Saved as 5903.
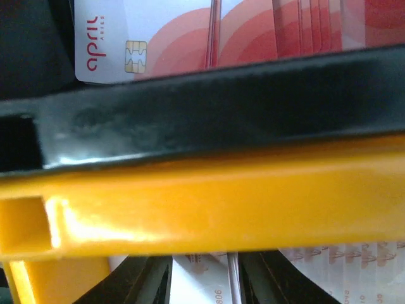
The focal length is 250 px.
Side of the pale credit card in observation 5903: left.
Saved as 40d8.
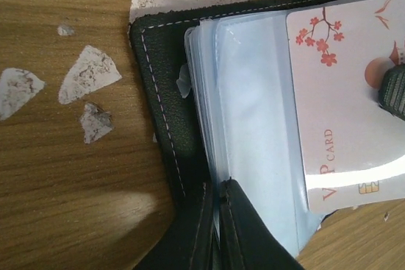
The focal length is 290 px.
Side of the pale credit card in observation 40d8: right.
